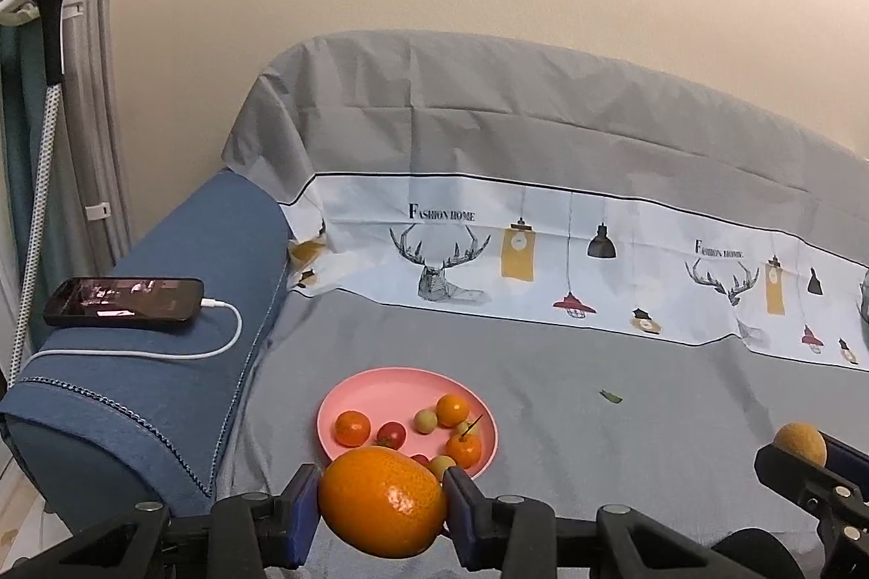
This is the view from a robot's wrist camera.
I'm curious how wide the smooth oval orange fruit at [381, 501] is. In inches, please.

1.4 in

For the log: distance between the pink plate at [385, 395] and the blue cushion at [102, 433]? In inches, please.

13.5 in

